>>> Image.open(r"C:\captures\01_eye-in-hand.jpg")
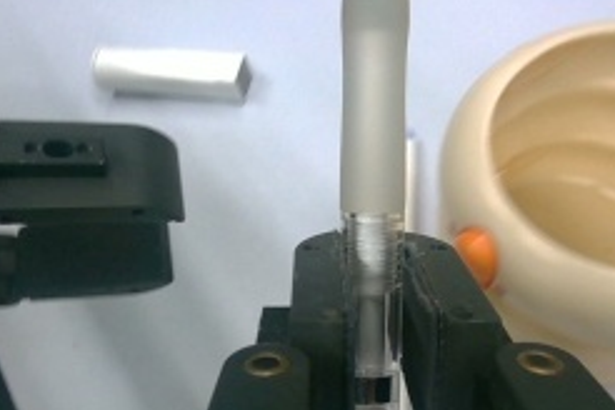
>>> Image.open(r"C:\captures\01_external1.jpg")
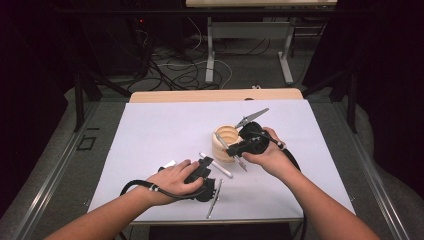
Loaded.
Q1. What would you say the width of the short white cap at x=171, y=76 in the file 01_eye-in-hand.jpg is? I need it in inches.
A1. 1.1 inches

